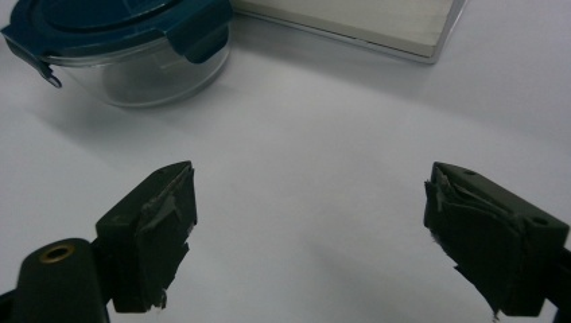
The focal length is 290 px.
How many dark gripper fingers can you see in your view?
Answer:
I can see two gripper fingers.
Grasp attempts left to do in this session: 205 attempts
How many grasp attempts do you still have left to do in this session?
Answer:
I have 205 grasp attempts left to do.
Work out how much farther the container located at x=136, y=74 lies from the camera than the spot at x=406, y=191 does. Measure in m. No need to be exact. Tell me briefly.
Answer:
0.08 m.
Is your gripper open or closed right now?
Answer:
My gripper is open.
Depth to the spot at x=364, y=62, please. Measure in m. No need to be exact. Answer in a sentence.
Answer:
The depth is 0.23 m.
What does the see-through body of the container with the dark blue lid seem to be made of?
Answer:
It seems to be made of clear glass or clear plastic.
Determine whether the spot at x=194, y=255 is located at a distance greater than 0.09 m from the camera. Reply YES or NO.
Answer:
YES.
